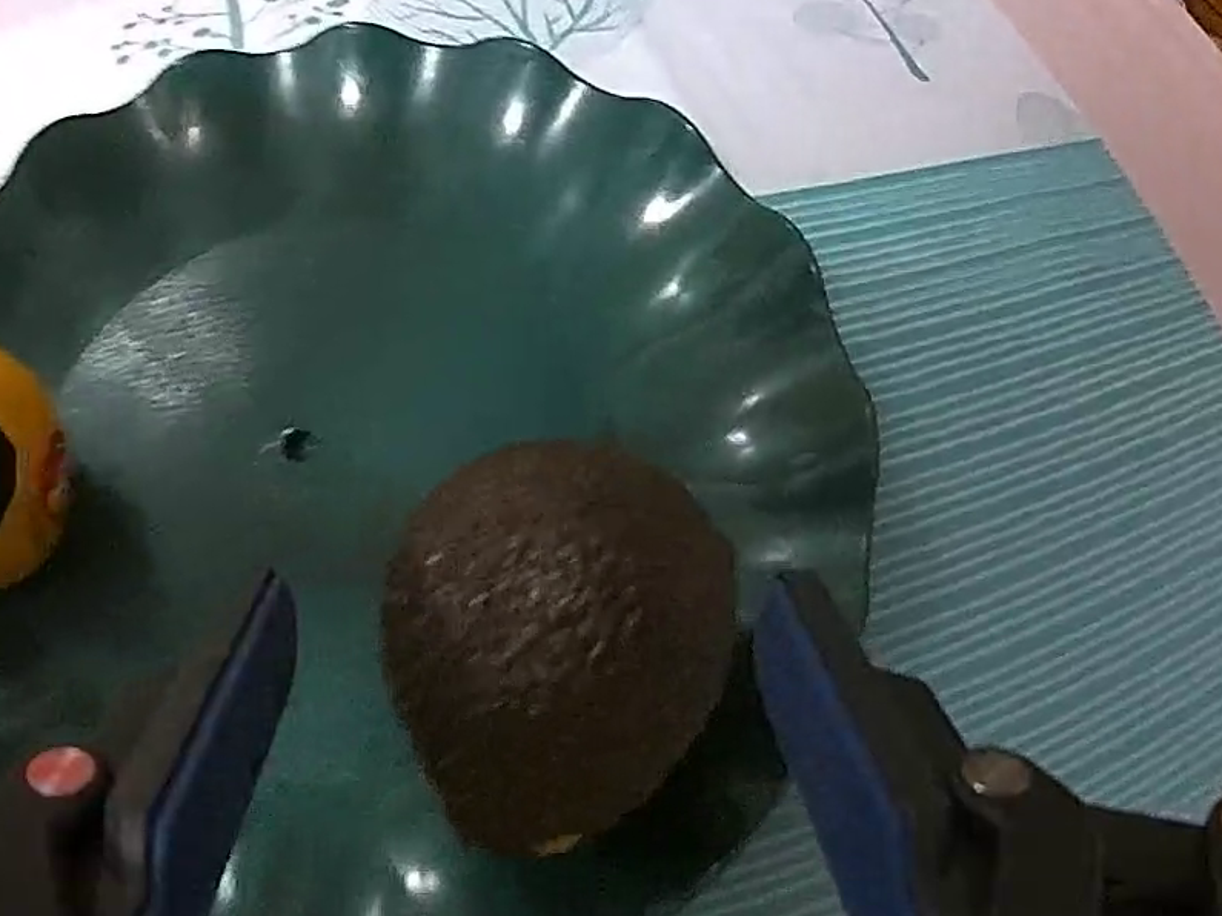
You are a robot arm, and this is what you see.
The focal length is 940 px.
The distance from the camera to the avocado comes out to 126 mm.
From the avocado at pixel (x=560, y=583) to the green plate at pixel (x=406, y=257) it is 124 mm.
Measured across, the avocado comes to 56 mm.
